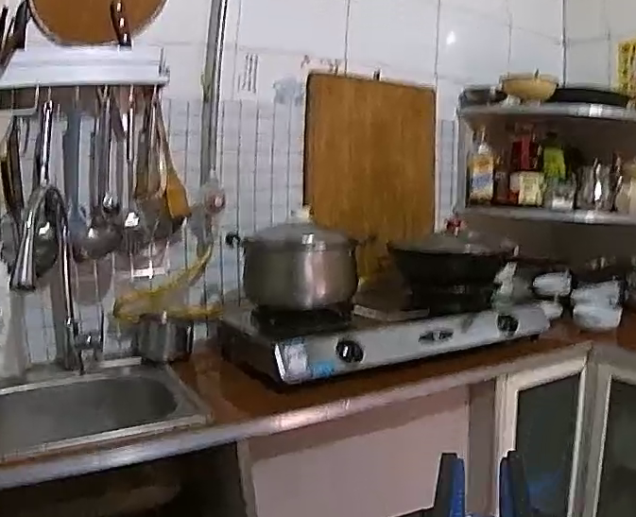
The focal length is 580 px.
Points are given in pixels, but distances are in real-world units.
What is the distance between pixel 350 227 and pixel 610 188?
0.804 metres

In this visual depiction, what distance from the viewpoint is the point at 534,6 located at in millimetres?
1940

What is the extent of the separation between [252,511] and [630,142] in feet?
5.193

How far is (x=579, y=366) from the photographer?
1.316 m

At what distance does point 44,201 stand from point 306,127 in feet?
2.414

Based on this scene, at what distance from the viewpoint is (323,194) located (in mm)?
1581

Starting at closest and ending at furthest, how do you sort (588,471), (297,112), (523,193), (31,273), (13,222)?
1. (31,273)
2. (13,222)
3. (588,471)
4. (297,112)
5. (523,193)

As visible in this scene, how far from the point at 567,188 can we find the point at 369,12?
2.662 feet

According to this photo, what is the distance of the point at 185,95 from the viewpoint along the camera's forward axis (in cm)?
140.2

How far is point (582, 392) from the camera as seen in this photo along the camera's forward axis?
4.368 ft

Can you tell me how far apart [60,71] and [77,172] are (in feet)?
0.765

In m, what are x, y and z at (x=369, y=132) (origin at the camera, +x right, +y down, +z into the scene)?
(0.137, -0.356, 1.636)

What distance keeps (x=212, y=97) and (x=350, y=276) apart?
0.591m

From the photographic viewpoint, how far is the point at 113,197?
1302mm

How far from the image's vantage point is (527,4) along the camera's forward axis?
1.923 m

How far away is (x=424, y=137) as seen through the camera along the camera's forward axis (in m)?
1.724

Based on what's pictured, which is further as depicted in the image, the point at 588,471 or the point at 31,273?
the point at 588,471

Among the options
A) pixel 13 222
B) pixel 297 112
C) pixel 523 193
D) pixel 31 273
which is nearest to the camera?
pixel 31 273

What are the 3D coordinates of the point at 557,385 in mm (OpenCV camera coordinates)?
(567, 302, 1291)

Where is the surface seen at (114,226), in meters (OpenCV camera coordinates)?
(-0.463, -0.080, 1.266)

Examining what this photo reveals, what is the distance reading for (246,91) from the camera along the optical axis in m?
1.476

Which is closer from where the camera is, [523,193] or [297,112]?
[297,112]

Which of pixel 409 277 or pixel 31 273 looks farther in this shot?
pixel 409 277
